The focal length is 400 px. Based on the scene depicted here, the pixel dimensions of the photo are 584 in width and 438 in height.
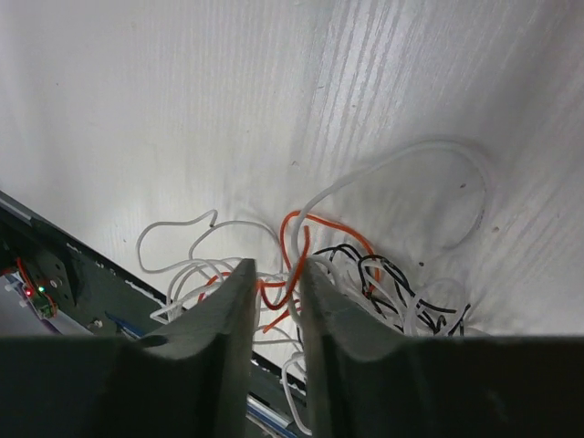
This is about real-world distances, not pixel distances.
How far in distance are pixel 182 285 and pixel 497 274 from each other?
197mm

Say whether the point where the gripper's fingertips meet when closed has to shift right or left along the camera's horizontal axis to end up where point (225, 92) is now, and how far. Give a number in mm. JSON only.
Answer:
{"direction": "left", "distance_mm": 24}

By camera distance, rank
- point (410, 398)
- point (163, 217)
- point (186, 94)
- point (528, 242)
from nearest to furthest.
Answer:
point (410, 398)
point (528, 242)
point (186, 94)
point (163, 217)

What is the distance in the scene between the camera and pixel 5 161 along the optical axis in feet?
1.03

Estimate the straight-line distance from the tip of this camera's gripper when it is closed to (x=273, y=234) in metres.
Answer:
0.06

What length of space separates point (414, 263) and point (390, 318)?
0.04 m

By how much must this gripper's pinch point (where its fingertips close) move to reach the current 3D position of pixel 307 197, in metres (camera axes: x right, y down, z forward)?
(0.013, -0.027, 0.035)

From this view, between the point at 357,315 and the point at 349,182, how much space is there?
0.287 feet

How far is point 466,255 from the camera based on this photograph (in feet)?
0.53

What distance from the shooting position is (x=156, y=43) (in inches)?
7.17

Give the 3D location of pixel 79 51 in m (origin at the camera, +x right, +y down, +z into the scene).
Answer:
(-0.115, -0.091, 0.210)

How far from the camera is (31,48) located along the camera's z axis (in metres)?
0.23

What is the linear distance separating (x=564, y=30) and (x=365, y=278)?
11.8 centimetres

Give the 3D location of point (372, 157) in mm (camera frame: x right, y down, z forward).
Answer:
(32, -25, 159)

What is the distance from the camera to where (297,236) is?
0.19 meters

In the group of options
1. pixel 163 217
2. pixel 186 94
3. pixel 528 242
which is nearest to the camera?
pixel 528 242

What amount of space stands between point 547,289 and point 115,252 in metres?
0.28

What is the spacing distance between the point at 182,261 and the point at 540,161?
0.20 m

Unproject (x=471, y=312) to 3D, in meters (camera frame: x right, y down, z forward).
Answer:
(0.078, 0.041, 0.172)

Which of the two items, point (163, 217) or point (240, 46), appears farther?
point (163, 217)

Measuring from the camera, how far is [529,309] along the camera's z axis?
159 mm

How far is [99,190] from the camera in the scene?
0.27 m

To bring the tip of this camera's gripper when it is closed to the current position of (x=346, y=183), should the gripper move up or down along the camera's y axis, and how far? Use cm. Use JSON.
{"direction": "up", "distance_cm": 3.2}

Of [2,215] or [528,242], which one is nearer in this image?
[528,242]

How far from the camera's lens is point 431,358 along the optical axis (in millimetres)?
33

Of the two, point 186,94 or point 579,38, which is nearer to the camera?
point 579,38

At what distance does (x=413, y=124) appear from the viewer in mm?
145
